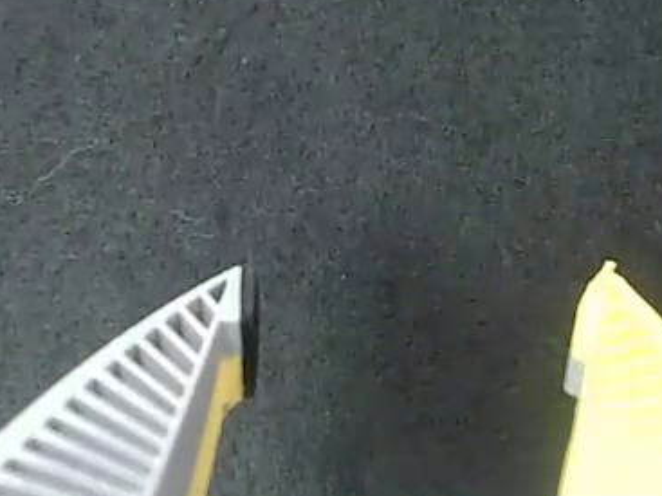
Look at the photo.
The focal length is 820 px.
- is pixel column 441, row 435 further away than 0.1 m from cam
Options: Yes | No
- Yes
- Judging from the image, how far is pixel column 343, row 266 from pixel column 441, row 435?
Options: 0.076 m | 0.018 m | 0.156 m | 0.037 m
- 0.037 m
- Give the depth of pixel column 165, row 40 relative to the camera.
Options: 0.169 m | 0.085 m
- 0.169 m
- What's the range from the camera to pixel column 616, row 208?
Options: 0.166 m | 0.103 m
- 0.166 m
